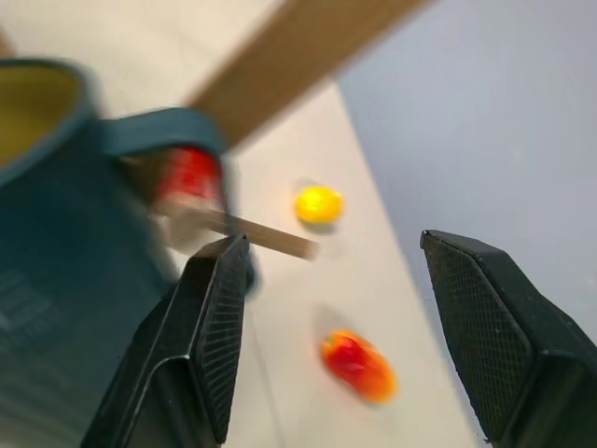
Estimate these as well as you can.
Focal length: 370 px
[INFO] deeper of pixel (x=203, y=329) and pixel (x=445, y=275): pixel (x=445, y=275)
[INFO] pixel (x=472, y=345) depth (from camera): 7.5 centimeters
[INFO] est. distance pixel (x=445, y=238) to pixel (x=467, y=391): 3.4 centimeters
